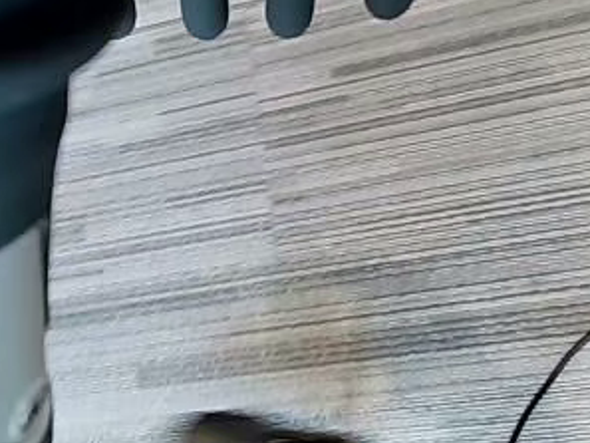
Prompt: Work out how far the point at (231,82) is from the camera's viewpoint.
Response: 66.6 cm.

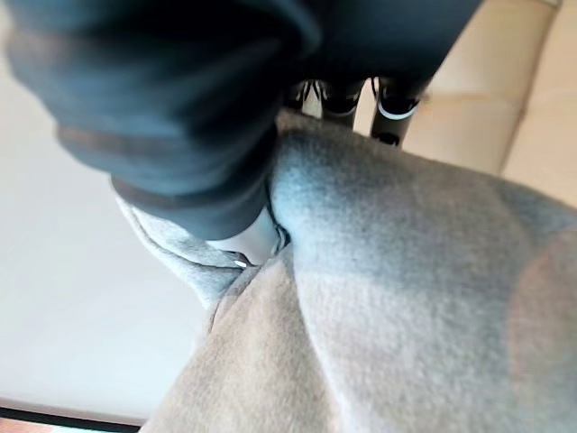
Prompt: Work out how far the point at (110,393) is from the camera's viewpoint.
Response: 79.9 cm.

